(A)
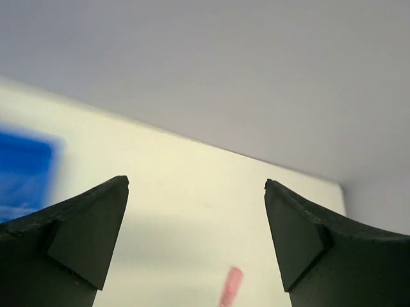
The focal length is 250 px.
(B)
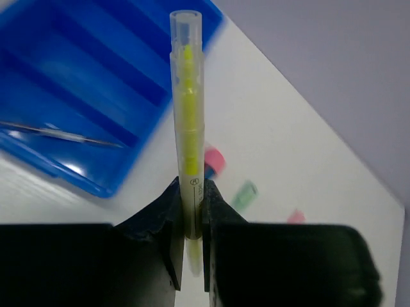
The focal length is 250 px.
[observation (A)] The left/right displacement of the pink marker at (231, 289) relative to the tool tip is 6 cm to the right.
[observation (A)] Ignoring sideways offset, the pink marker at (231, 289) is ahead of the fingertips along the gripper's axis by 3 cm.
